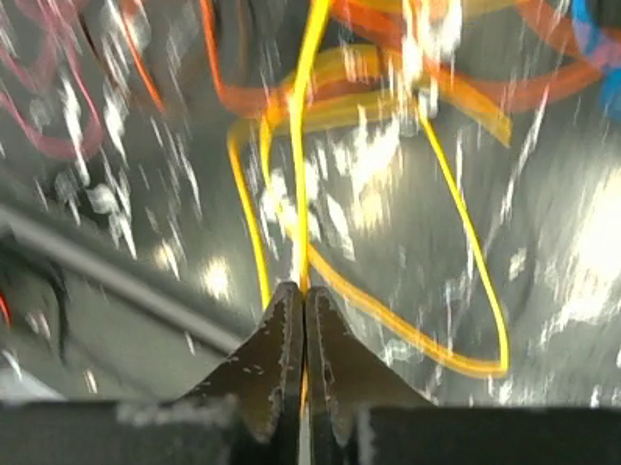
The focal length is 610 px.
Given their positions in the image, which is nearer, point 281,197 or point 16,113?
point 281,197

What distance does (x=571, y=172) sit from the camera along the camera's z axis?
0.746ft

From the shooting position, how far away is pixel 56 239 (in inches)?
15.92

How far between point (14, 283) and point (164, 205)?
16.6 cm

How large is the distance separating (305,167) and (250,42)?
62 mm

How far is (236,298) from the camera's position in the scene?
13.35 inches

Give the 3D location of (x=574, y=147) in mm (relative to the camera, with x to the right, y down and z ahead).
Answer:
(97, -31, 223)

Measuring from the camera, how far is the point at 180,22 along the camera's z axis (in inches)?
11.39

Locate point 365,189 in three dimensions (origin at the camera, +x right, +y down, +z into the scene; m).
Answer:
(0.025, -0.019, 0.274)

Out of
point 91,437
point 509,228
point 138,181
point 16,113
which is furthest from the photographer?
point 16,113

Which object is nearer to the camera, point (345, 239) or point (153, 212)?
point (345, 239)

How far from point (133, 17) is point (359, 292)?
0.177 metres

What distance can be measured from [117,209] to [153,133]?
0.204ft

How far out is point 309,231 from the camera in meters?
0.298

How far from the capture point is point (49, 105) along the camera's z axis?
357 mm

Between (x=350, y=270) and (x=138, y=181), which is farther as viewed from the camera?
(x=138, y=181)

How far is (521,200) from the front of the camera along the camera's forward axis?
240 mm

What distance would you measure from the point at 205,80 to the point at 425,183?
0.389ft

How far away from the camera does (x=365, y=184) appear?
10.73 inches

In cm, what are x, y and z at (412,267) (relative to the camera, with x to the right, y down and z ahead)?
(4.6, 1.6, 27.6)

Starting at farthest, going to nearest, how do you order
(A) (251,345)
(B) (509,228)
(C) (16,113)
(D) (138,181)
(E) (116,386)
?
(E) (116,386), (C) (16,113), (D) (138,181), (B) (509,228), (A) (251,345)

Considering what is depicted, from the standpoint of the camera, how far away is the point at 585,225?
23.2cm

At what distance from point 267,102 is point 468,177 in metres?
0.098
